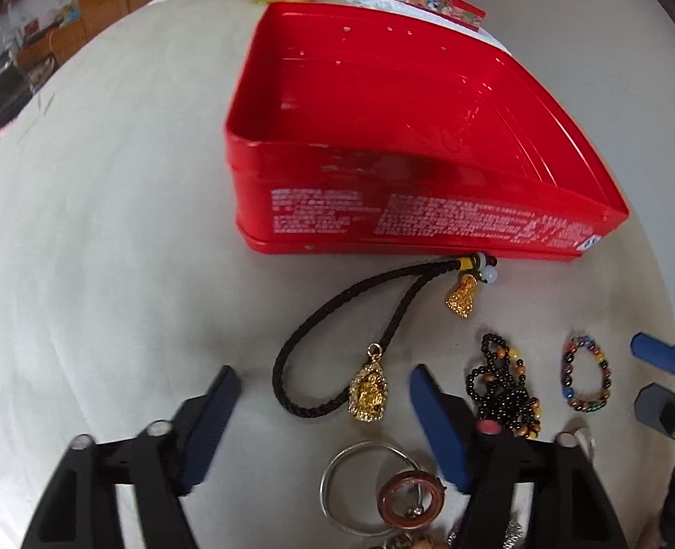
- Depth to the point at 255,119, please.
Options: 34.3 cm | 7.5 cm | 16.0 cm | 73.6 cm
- 16.0 cm
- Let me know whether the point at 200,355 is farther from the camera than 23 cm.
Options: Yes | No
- No
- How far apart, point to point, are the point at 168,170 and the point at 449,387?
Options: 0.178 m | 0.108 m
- 0.178 m
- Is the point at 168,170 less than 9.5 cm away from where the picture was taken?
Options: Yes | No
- No
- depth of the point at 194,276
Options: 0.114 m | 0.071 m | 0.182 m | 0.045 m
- 0.114 m
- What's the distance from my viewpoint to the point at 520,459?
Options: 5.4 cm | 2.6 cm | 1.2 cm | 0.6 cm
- 5.4 cm
